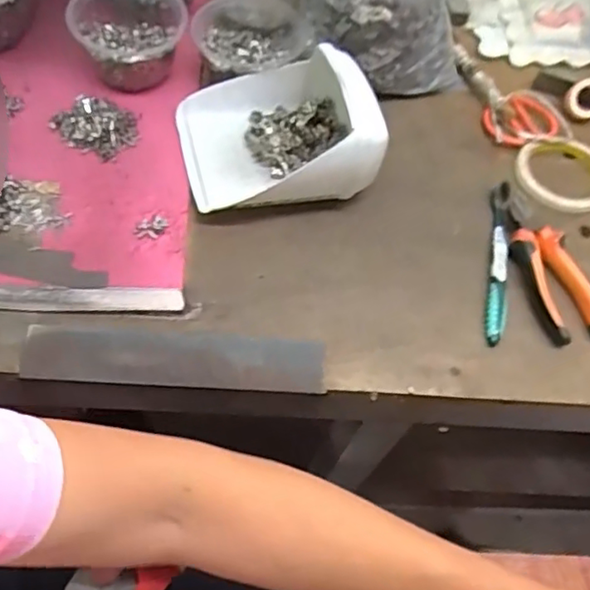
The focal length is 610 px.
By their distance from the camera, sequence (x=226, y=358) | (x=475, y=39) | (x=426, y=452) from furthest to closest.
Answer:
(x=426, y=452), (x=475, y=39), (x=226, y=358)

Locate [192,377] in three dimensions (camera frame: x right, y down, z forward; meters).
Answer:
(-0.083, 0.068, 0.486)

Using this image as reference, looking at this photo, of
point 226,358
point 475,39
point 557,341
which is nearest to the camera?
point 226,358

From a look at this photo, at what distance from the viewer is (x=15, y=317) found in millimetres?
497

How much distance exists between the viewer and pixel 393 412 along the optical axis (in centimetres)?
54.5

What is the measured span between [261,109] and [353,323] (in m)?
0.24

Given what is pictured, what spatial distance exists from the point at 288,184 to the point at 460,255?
6.94 inches

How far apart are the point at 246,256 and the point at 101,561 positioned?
0.31 meters

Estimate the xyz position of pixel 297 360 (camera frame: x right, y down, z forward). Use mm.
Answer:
(1, 56, 511)

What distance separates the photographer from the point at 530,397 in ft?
1.73

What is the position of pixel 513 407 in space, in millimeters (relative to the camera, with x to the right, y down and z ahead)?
(186, 98, 535)

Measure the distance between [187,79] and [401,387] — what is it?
1.283 ft

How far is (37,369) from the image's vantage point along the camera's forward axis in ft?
1.55

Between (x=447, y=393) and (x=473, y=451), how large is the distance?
78.0cm

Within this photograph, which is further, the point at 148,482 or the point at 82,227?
the point at 82,227

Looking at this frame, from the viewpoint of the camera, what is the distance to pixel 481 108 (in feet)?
2.32

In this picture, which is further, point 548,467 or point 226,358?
point 548,467

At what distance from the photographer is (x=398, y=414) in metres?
0.55

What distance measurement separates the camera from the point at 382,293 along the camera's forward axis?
1.850 feet

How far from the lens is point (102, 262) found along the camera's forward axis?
53.0cm

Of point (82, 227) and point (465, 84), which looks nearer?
point (82, 227)

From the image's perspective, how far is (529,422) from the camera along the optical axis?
55.6 cm

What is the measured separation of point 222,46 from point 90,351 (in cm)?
36.3
